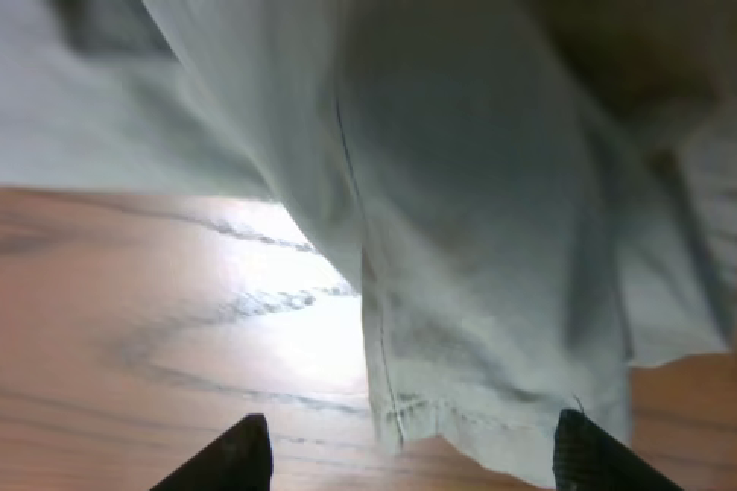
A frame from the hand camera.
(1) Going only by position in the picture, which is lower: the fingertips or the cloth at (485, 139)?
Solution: the fingertips
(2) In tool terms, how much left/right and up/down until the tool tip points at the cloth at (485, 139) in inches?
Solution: right: 0.7 in / up: 2.0 in
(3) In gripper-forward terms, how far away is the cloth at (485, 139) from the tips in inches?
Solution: approximately 1.8 in
